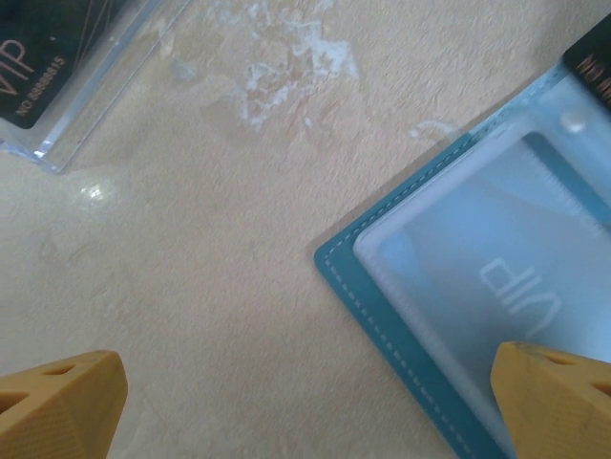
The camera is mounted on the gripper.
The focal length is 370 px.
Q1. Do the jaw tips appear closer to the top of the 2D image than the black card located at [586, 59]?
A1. No.

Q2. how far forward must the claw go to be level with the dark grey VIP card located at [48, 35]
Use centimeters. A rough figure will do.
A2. That'd be 7 cm.

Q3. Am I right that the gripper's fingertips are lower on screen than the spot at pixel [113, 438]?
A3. No.

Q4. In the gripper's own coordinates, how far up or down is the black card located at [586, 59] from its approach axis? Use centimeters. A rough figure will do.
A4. It's 7 cm up in the gripper's frame.

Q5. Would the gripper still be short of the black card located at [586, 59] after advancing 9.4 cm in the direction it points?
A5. no

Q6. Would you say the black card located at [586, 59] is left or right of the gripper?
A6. Right, that's it.

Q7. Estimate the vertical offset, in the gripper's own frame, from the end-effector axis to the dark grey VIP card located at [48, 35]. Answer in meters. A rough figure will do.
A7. It's 0.08 m up.

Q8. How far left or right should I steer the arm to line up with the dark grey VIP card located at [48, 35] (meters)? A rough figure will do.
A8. About 0.08 m to the left, I think.

